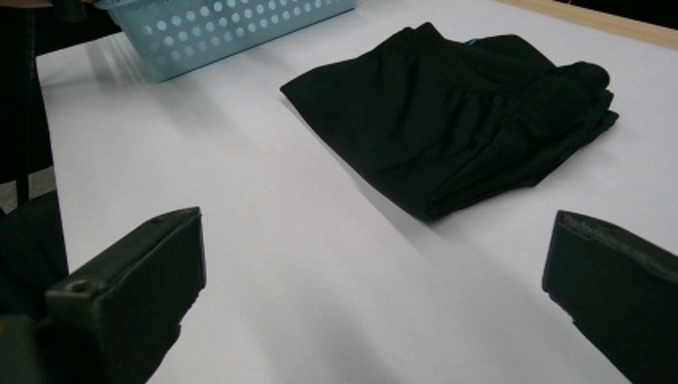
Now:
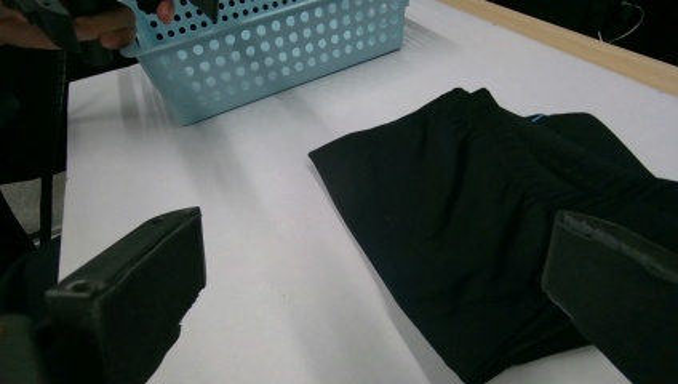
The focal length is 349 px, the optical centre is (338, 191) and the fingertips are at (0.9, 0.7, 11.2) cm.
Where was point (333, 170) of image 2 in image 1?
[303, 97]
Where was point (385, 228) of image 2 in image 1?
[352, 131]
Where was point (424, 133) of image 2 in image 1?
[379, 62]
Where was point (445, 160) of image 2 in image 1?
[399, 79]
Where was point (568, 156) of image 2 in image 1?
[497, 64]
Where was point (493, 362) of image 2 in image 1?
[440, 196]
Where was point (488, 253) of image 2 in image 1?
[436, 135]
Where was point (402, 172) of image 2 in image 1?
[363, 91]
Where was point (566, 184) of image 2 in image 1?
[498, 84]
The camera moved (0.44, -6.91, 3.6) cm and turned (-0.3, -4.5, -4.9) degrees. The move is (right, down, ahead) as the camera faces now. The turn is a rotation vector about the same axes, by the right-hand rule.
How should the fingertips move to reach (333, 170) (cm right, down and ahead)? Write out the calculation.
Same point in image 1: (303, 97)
Lens distortion: small
With the camera's turn undone = (303, 97) rotated by (0.3, 4.5, 4.9) degrees = (339, 94)
Disparity in y = 94 - 170 = -76 px
Pixels from centre = 94 - 191 = -97 px
Depth = (focal length * move down - pixels from centre * move ahead) / disparity = (349 * (-6.91) - (-97) * 3.6) / (-76) = (-2411.59 - (-349.2)) / (-76) = -2062.39 / (-76) = 27.1 cm
Right of the camera = (x - centre x) * depth / focal length = (333 - 338) * 27.1 / 349 = -0.4 cm
Down from the camera = (y - centre y) * depth / focal length = (170 - 191) * 27.1 / 349 = -1.6 cm
Offset = (right, down, depth) - fingertips = (-0.4, -1.6, 27.1) - (0.9, 0.7, 11.2) = (-1.3, -2.3, 15.9) cm
Between the fingers? no
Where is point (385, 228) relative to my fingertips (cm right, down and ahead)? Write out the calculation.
Same point in image 1: (352, 131)
Lens distortion: small
With the camera's turn undone = (352, 131) rotated by (0.3, 4.5, 4.9) degrees = (385, 131)
Disparity in y = 131 - 228 = -97 px
Pixels from centre = 131 - 191 = -60 px
Depth = (focal length * move down - pixels from centre * move ahead) / disparity = (349 * (-6.91) - (-60) * 3.6) / (-97) = (-2411.59 - (-216)) / (-97) = -2195.59 / (-97) = 22.6 cm
Right of the camera = (x - centre x) * depth / focal length = (385 - 338) * 22.6 / 349 = 3.0 cm
Down from the camera = (y - centre y) * depth / focal length = (228 - 191) * 22.6 / 349 = 2.4 cm
Offset = (right, down, depth) - fingertips = (3.0, 2.4, 22.6) - (0.9, 0.7, 11.2) = (2.1, 1.7, 11.4) cm
Between the fingers? no
